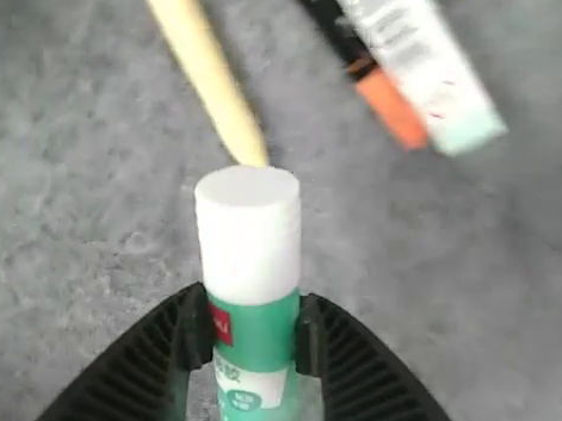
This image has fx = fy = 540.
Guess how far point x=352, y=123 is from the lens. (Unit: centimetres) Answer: Looks like 16.7 cm.
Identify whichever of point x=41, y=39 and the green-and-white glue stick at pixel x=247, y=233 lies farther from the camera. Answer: Point x=41, y=39, I'd say.
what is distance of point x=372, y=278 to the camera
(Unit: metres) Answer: Roughly 0.193 m from the viewpoint.
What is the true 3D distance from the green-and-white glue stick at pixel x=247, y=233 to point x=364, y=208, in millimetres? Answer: Looks like 80 mm.
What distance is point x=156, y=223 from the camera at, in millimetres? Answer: It's about 188 mm away.
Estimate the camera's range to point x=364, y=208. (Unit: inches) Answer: Maybe 7.1 in.
